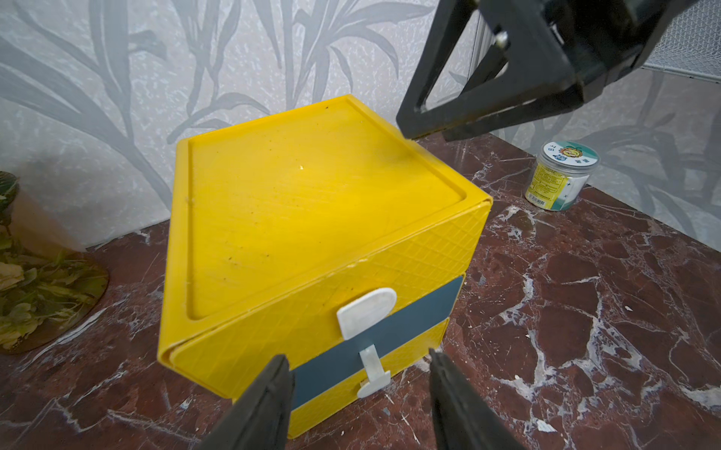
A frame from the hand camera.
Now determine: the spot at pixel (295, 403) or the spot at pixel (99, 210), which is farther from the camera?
The spot at pixel (99, 210)
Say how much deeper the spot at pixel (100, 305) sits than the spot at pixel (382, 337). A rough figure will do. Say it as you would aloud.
Twenty centimetres
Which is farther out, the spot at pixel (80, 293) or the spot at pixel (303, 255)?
The spot at pixel (80, 293)
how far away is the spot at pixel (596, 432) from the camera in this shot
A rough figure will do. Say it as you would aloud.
Twenty-five centimetres
